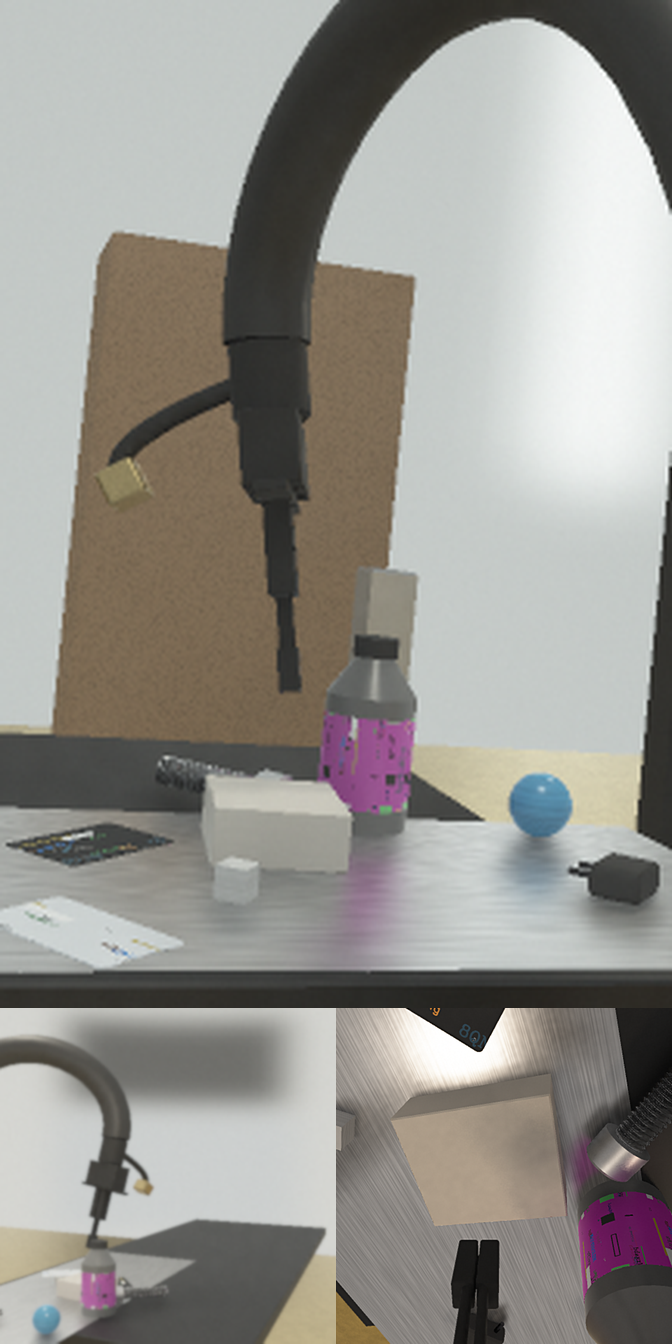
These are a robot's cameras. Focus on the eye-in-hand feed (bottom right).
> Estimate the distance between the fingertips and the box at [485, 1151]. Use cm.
About 6.2 cm
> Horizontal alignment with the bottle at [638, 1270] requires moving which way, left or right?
Right
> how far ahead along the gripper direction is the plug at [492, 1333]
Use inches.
About 4.5 in
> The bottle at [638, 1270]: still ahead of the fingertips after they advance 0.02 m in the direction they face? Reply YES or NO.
NO
